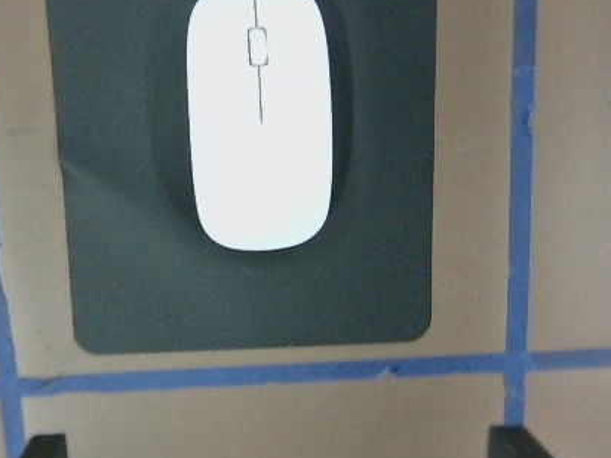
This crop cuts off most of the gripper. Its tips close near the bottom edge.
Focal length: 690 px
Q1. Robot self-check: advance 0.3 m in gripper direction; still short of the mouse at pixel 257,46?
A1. No.

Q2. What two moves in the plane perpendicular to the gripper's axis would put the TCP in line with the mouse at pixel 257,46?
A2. Right by 0.002 m, up by 0.105 m.

